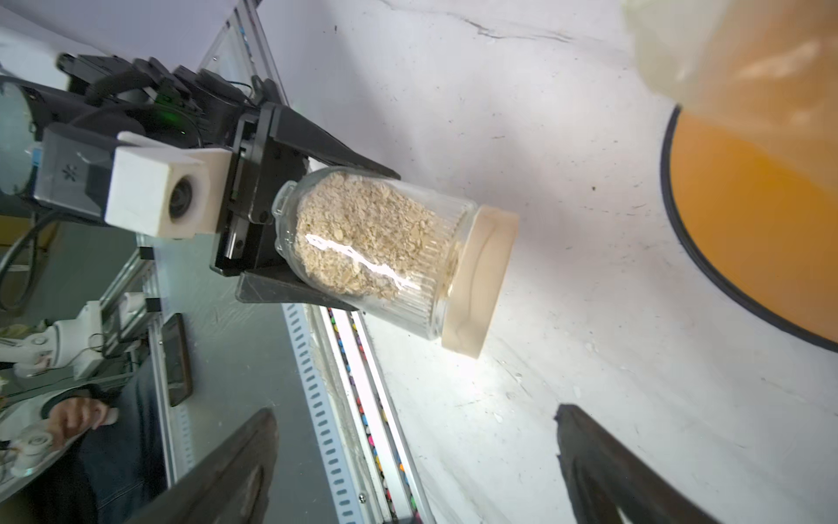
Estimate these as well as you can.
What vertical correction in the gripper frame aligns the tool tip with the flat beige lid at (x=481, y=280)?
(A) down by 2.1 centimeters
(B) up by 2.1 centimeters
B
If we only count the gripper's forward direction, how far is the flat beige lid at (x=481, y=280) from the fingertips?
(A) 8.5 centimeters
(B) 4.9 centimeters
B
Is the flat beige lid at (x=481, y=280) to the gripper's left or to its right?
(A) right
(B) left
A
